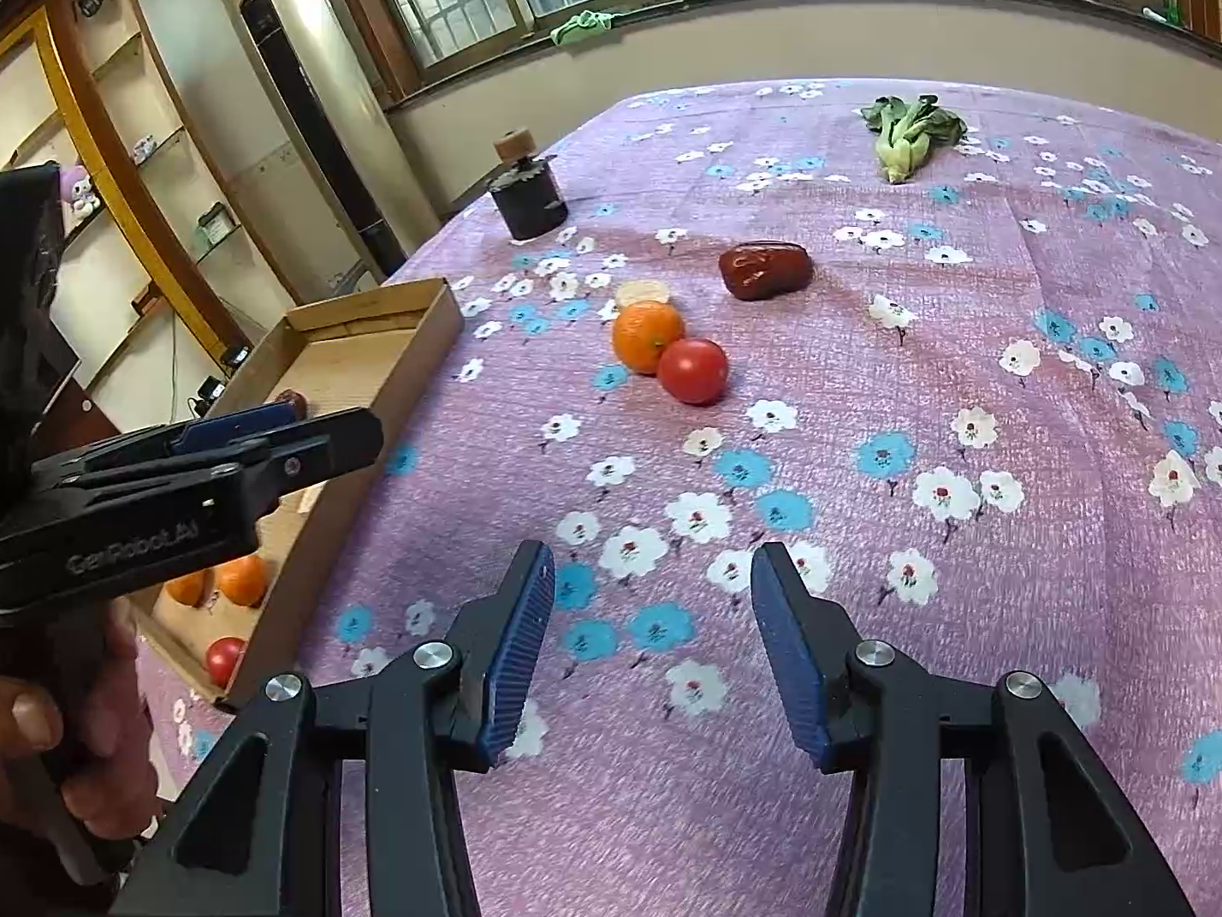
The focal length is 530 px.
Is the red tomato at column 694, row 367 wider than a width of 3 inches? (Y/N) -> N
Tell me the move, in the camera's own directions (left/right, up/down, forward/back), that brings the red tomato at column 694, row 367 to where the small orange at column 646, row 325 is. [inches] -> 0.8 inches to the left, then 0.9 inches up, then 0.7 inches forward
